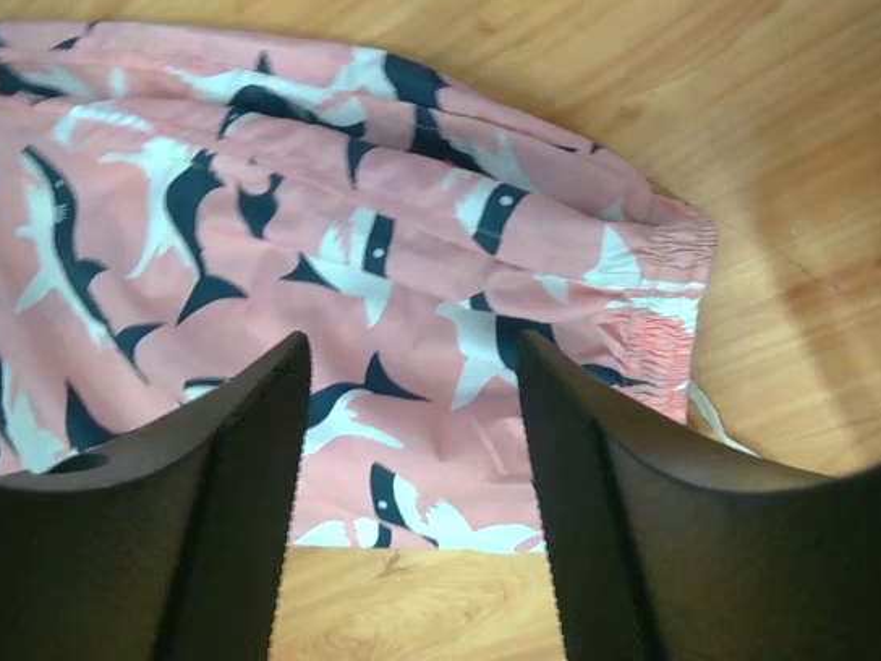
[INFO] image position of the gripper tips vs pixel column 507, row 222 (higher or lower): lower
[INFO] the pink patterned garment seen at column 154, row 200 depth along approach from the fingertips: 0.19 meters
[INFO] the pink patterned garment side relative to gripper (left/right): left
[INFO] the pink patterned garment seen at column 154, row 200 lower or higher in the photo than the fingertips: higher
